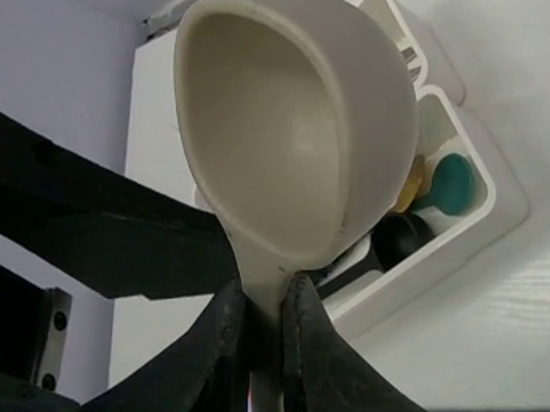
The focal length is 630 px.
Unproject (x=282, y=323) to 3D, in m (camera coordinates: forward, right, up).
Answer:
(0.109, 0.001, -0.020)

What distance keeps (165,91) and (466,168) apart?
46.2 cm

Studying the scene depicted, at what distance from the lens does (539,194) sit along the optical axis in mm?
393

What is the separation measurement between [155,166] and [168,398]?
2.345 feet

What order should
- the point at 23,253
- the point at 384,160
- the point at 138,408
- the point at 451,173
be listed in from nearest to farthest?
the point at 138,408 → the point at 384,160 → the point at 451,173 → the point at 23,253

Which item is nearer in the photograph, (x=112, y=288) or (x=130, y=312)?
(x=112, y=288)

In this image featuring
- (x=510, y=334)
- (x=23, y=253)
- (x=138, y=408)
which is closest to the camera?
(x=138, y=408)

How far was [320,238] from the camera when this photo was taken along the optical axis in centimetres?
11.3

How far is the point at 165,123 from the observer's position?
773mm

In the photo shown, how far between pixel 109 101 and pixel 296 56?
31.16 inches

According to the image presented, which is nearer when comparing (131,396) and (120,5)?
(131,396)

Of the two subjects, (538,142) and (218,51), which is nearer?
(218,51)

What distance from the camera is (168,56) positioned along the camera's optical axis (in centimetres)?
78.5

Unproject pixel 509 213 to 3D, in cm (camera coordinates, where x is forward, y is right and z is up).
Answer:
(37.4, 14.1, -0.4)

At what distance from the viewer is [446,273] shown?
429mm

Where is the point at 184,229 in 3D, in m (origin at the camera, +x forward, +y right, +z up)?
(0.163, -0.023, -0.006)

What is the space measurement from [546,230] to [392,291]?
0.105 meters

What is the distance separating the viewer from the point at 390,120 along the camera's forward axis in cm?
11.2

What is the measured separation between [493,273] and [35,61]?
2.078ft

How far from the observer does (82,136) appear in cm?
83.4

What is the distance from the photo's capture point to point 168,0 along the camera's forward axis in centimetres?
81.8

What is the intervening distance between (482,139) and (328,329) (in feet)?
1.043

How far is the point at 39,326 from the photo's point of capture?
19.1cm
